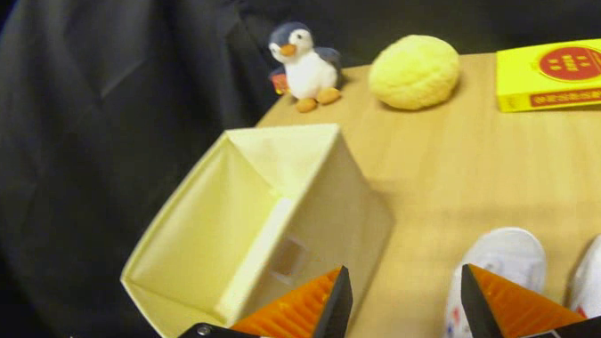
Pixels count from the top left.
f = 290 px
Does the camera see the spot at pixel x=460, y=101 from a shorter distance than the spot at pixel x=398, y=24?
Yep
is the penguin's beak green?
no, it's orange
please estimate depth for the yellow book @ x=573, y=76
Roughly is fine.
About 0.28 m
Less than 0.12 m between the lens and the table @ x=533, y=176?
Nope
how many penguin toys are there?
just one
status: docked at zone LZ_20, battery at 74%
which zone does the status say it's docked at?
LZ_20
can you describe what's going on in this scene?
a gripper with orange and black fingers is reaching over a light wood-look table that has an open cream-colored bin and a pair of white shoe-like items on it. toward the back there's a plush penguin, a fuzzy yellow lump and a yellow box with a red oval on it. black fabric hangs behind everything.
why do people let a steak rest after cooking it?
resting helps the meat hold onto its juices when you cut into it.
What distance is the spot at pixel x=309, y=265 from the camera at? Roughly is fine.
About 0.22 m
